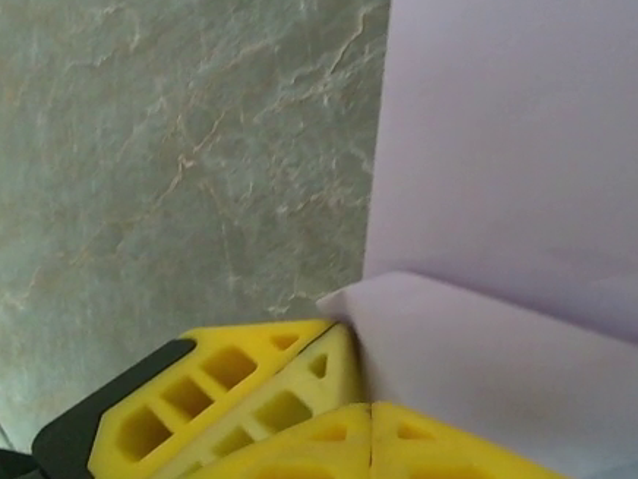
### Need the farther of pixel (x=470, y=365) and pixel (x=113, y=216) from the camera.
Pixel (x=113, y=216)

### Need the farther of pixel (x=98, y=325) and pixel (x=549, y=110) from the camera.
Pixel (x=98, y=325)

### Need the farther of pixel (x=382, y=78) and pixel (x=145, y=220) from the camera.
Pixel (x=145, y=220)

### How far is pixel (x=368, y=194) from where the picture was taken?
14.4 cm

